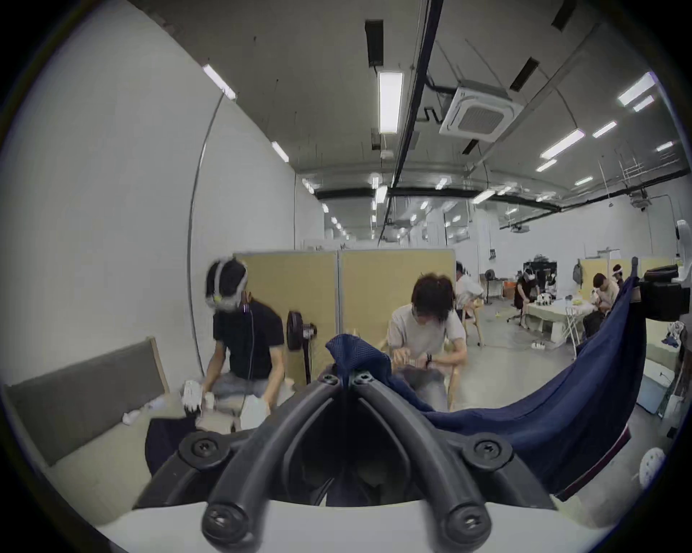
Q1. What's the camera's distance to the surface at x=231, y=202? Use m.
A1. ~1.75 m

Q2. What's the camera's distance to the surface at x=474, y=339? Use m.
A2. ~2.97 m

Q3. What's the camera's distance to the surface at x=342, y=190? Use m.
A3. ~6.43 m

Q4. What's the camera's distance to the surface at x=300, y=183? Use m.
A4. ~3.80 m

